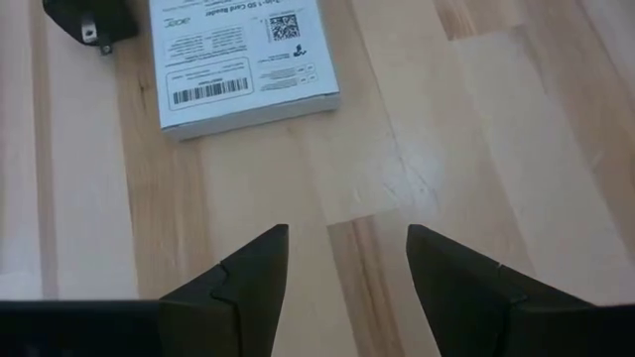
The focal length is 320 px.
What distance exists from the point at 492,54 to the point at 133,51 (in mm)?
195

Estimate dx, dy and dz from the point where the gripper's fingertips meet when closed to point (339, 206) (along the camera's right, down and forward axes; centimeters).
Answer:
(-0.1, -0.6, 4.5)

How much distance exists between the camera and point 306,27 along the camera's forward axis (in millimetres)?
157

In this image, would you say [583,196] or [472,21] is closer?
[583,196]

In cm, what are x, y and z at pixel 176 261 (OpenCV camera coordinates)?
(-6.7, 3.7, 15.0)

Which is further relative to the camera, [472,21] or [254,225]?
[472,21]

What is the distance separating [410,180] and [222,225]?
9.3cm

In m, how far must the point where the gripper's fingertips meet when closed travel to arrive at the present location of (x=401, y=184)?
0.058

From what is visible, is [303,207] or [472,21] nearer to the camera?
[303,207]

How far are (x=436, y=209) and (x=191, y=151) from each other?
12.4 cm

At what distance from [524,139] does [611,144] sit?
43mm

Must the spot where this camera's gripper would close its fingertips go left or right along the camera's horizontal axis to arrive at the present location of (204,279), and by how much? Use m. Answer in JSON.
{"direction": "left", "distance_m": 0.034}

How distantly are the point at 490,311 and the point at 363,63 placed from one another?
0.457 feet

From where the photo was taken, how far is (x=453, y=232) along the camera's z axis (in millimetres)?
151

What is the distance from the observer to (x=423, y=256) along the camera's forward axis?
9.3 centimetres

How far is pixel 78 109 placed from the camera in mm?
168

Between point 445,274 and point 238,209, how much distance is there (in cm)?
10.3

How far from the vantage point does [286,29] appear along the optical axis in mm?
157

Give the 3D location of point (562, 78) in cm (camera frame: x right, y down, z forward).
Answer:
(12.7, -5.4, 16.7)

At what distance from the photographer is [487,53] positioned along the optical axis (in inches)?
6.72

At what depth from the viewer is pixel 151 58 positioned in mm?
174

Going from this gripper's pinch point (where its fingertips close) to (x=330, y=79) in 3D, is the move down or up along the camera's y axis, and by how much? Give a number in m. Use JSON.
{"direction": "up", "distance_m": 0.067}

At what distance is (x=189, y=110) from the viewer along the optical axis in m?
0.150

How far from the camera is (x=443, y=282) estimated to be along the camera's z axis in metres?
0.082

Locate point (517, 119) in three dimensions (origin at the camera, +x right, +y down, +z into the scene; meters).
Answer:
(0.101, -0.032, 0.162)
